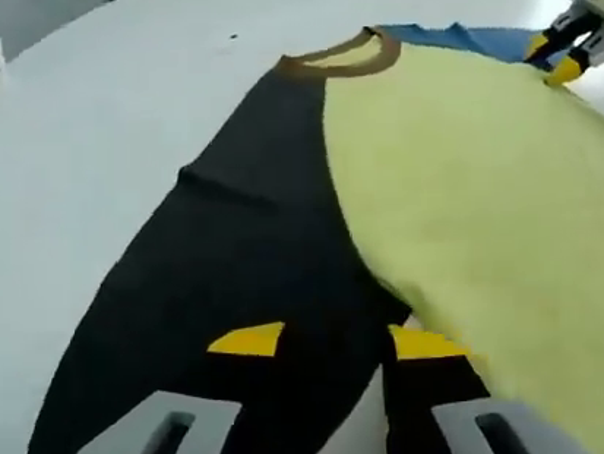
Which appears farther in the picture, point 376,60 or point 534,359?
point 376,60

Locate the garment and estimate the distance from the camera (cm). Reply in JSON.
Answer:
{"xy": [502, 207], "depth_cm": 15.8}

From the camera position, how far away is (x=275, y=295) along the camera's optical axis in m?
0.138

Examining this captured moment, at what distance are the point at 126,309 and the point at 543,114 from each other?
1.145ft

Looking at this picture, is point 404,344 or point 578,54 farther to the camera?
point 578,54

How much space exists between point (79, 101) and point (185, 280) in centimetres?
25.6

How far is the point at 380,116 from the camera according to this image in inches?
8.00

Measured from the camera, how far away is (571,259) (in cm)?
13.4

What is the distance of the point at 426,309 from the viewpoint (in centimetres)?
12.7

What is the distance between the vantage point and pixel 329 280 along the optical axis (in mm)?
141

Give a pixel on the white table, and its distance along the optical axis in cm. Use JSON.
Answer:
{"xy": [79, 132], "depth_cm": 21.6}

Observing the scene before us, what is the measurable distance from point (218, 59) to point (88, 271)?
0.225 metres

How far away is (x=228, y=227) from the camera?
15.8cm

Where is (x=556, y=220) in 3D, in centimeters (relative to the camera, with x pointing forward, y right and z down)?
(14.9, 16.1, 0.1)

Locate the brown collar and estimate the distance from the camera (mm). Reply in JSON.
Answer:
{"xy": [344, 59], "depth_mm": 249}

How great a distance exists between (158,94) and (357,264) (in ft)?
0.728

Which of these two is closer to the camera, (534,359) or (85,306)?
(534,359)

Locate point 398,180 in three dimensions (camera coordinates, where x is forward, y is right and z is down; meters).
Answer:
(0.171, 0.055, -0.026)

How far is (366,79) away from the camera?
0.229 m

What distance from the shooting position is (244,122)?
0.667 ft
